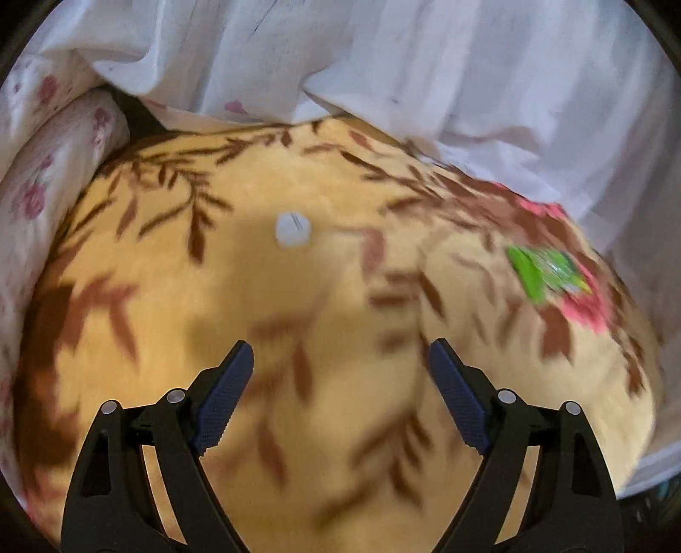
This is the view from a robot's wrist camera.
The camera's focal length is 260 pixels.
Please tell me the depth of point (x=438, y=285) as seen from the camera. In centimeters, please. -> 24.1 centimeters
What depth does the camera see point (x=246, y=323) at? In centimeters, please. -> 17.5 centimeters
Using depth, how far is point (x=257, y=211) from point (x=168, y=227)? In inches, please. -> 3.6 inches
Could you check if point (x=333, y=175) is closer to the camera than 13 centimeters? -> no
